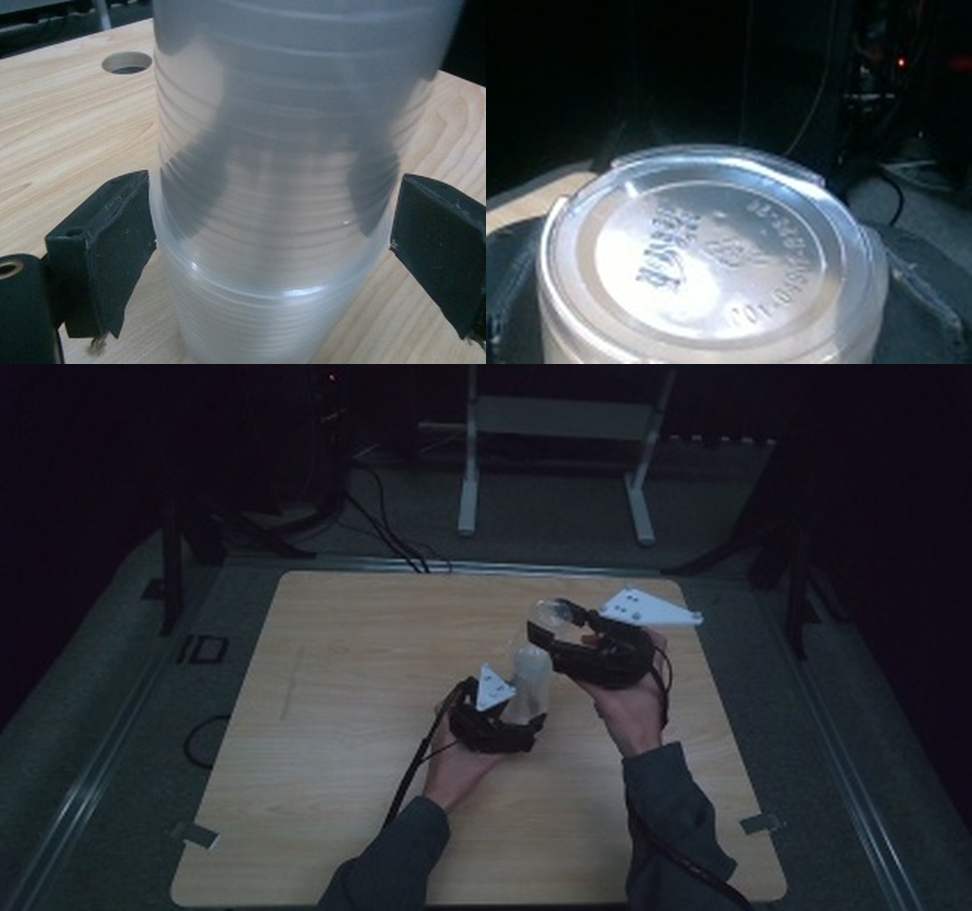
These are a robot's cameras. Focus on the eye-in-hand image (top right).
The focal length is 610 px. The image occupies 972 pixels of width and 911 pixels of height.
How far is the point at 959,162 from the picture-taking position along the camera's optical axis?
182.7 centimetres

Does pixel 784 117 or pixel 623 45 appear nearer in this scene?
pixel 623 45

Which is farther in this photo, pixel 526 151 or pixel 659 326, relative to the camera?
pixel 526 151

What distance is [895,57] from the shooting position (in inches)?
80.57

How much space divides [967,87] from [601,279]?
6.192 ft

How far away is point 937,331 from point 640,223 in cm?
4.3

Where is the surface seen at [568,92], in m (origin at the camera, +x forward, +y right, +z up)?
(1.408, -0.381, 0.210)

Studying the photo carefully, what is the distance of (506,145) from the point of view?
1294 mm

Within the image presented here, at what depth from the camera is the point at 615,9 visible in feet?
4.701

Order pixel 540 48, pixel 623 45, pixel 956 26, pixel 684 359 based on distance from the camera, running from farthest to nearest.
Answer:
pixel 956 26 → pixel 623 45 → pixel 540 48 → pixel 684 359

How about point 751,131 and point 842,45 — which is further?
point 751,131

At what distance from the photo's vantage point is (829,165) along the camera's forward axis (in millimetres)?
1725

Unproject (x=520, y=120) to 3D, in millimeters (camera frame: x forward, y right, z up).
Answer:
(1306, -463, 137)

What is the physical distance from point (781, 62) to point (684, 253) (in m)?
1.531

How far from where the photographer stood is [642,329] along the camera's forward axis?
0.252 feet

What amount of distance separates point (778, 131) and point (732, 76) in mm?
196

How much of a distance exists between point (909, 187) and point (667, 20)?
3.088 ft

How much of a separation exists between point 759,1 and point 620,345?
5.006 ft

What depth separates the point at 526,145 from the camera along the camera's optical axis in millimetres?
1340

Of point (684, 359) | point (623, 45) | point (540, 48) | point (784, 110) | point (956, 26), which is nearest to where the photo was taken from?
point (684, 359)

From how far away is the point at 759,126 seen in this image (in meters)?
1.672

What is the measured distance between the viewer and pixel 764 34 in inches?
61.50

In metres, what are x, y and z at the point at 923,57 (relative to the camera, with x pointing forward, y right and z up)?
(2.091, 0.609, 0.394)
